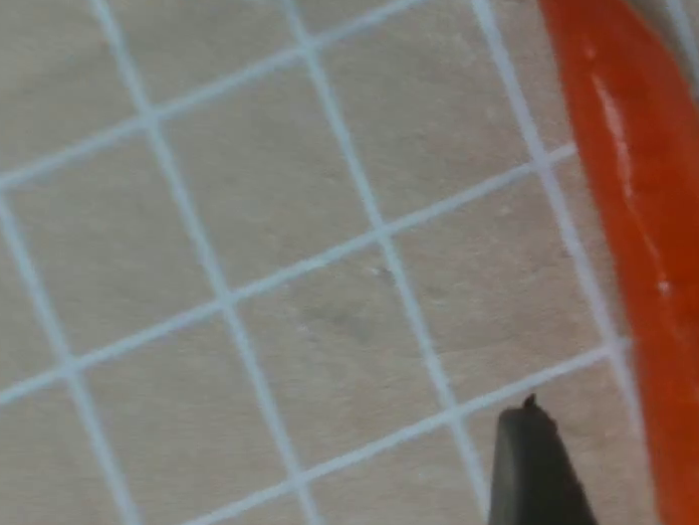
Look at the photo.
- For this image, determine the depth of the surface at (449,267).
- The depth is 21.7 centimetres.
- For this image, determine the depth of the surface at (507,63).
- The depth is 21.5 centimetres.
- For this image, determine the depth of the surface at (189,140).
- The depth is 21.1 centimetres.
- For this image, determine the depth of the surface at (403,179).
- The depth is 21.5 centimetres.
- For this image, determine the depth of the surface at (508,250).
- The depth is 21.8 centimetres.
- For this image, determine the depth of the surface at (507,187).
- The depth is 21.7 centimetres.
